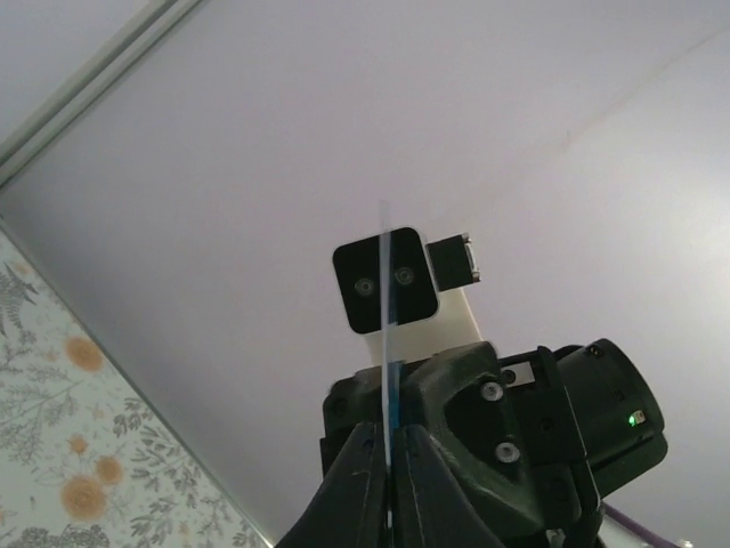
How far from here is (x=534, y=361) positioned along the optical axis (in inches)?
7.97

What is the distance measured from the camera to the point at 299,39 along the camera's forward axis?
60.1cm

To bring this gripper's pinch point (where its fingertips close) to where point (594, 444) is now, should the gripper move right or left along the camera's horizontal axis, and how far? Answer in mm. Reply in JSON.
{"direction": "right", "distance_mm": 103}

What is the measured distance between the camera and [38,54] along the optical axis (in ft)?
1.77

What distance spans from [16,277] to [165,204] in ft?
0.59

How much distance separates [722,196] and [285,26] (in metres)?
0.57

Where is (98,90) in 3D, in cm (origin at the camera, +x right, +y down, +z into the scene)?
(-33.1, -22.7, 61.9)

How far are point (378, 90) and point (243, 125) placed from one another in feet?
0.57

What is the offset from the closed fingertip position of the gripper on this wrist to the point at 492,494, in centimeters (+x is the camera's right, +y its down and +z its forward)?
(3.0, 2.7, 3.9)

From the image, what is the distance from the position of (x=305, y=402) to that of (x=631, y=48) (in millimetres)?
593

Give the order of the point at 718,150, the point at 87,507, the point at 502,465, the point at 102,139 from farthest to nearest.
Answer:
the point at 102,139
the point at 718,150
the point at 87,507
the point at 502,465

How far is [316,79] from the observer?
1.985 feet

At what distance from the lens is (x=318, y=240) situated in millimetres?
628

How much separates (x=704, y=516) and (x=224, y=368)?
65.5cm

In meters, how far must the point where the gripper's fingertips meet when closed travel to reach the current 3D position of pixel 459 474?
0.04

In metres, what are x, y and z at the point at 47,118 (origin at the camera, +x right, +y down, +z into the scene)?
(-0.396, -0.194, 0.623)

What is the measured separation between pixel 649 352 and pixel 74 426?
2.131ft

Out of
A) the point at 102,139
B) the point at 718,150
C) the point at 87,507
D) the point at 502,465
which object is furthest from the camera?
the point at 102,139

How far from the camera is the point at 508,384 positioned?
199 millimetres

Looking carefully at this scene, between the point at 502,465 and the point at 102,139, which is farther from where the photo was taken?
the point at 102,139

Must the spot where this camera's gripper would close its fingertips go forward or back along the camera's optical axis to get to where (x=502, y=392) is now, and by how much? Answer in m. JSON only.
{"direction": "forward", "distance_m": 0.070}

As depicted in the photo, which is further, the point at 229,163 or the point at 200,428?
the point at 200,428

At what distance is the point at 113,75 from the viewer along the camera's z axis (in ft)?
2.01

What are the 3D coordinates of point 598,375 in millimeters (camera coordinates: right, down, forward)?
(116, 50, 240)

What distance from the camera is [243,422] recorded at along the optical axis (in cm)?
66.1

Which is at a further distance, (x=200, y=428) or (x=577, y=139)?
(x=200, y=428)

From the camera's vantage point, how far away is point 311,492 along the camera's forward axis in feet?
2.19
